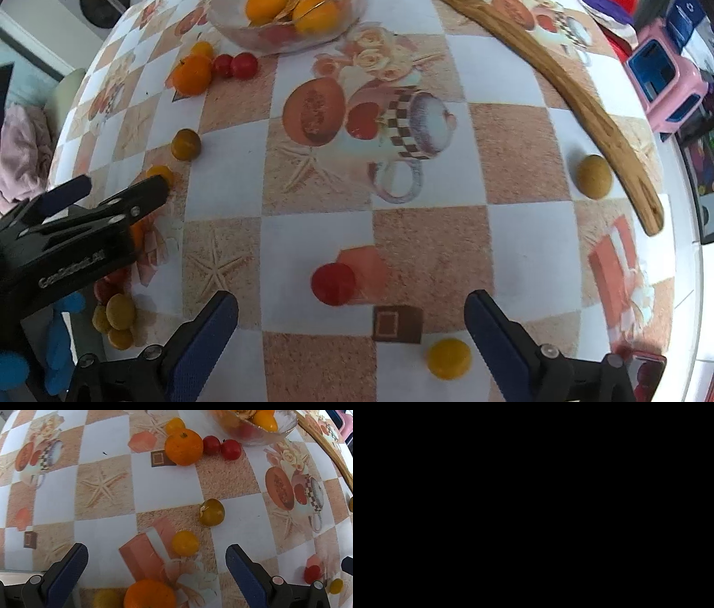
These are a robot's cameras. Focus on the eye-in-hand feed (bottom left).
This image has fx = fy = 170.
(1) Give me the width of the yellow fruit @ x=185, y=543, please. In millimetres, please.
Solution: 24
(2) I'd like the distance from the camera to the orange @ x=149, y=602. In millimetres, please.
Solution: 95
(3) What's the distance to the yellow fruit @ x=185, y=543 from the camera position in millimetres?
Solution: 123
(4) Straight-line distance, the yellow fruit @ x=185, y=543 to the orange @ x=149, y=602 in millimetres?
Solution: 52
